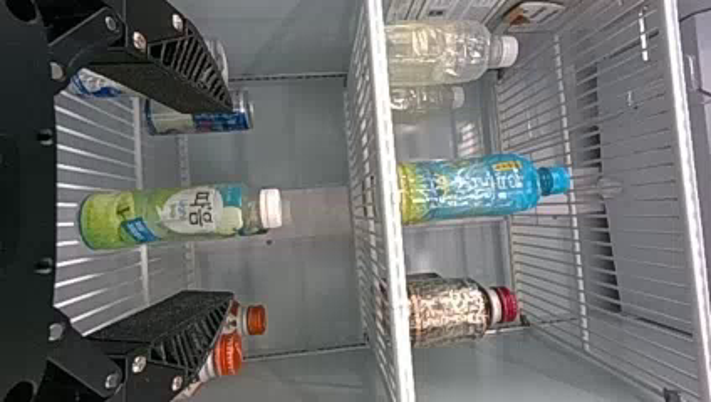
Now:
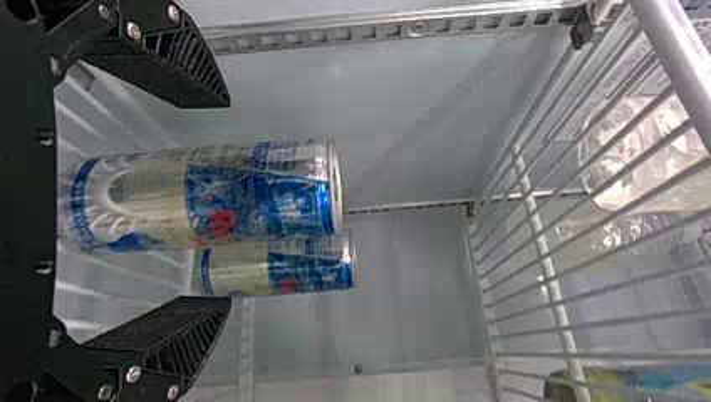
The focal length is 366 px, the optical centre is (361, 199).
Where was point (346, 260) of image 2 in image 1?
[242, 110]
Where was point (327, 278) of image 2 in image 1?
[231, 122]
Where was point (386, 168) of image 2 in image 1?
[274, 47]
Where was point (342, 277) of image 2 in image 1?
[240, 121]
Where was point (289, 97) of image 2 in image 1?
out of view
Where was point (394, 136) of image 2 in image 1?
[273, 26]
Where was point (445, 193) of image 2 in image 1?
[325, 67]
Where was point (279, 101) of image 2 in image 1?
[185, 0]
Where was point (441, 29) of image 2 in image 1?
out of view
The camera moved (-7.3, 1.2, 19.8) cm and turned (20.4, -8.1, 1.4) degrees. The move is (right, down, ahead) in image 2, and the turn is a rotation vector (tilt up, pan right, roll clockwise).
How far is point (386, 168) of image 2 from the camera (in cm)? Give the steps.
In image 1: (274, 47)
Lens distortion: small
Without the rotation = (274, 47) rotated by (-20.4, 8.1, -1.4) degrees = (330, 188)
Parallax in x = 330 - 386 = -56 px
Pixels from centre = 330 - 361 = -31 px
Depth = (focal length * move right - pixels from centre * move ahead) / parallax = (366 * (-7.3) - (-31) * 19.8) / (-56) = (-2671.8 - (-613.8)) / (-56) = -2058 / (-56) = 36.8 cm
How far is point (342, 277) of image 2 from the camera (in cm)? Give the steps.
In image 1: (240, 121)
Lens distortion: small
Without the rotation = (240, 121) rotated by (-20.4, 8.1, -1.4) degrees = (296, 256)
Parallax in x = 296 - 342 = -46 px
Pixels from centre = 296 - 361 = -65 px
Depth = (focal length * move right - pixels from centre * move ahead) / parallax = (366 * (-7.3) - (-65) * 19.8) / (-46) = (-2671.8 - (-1287)) / (-46) = -1384.8 / (-46) = 30.1 cm
